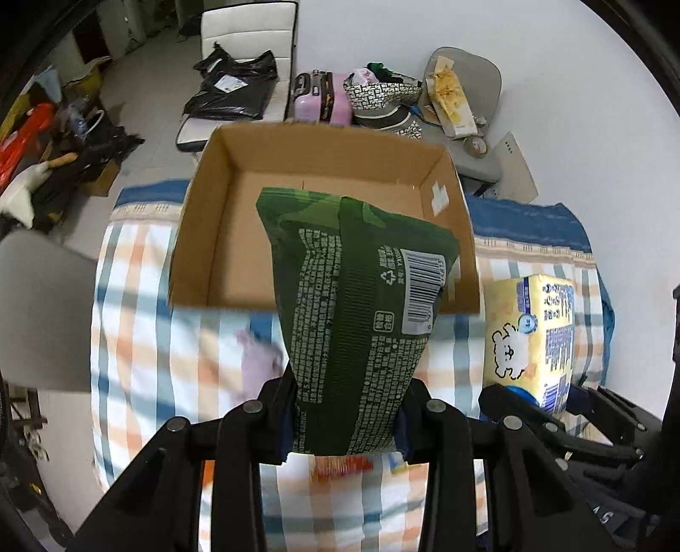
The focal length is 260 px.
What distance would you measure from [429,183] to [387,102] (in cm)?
62.1

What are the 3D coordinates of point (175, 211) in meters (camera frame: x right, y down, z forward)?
(-0.261, -0.122, 0.338)

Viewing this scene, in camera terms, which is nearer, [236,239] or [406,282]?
[406,282]

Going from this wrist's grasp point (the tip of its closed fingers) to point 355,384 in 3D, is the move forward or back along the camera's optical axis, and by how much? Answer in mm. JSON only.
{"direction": "back", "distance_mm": 46}

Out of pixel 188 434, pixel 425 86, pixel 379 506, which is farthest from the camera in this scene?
pixel 425 86

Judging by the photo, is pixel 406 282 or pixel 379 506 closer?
pixel 406 282

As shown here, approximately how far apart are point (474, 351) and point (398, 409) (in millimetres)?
331

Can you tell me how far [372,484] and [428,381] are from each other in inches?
6.65

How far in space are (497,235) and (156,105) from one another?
2303 mm

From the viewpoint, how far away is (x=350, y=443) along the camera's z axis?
3.62 inches

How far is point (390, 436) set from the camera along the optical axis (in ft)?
0.299

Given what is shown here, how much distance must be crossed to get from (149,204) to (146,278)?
136mm

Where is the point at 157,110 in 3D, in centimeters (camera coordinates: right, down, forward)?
(-137.3, -132.9, 122.3)

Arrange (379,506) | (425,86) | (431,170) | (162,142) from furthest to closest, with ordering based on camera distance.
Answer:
(162,142) > (425,86) > (431,170) > (379,506)

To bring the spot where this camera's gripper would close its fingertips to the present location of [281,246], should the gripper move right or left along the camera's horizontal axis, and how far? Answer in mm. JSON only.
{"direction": "left", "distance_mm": 19}

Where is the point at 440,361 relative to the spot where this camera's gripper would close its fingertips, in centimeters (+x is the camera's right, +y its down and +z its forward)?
(14.2, 7.1, 21.5)

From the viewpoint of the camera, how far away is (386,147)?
0.328 metres

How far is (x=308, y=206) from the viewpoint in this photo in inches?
3.29

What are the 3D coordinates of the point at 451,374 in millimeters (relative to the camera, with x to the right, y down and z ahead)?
(162, 126, 343)

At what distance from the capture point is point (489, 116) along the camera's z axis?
2.904 ft

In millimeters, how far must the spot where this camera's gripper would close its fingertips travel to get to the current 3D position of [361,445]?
49

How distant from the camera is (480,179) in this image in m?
0.923

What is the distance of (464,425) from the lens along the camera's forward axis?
67 millimetres

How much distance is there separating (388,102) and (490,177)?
0.526 meters

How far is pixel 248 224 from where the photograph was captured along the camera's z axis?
351 millimetres

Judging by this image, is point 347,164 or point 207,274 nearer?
point 207,274

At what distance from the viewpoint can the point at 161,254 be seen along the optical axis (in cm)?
31.6
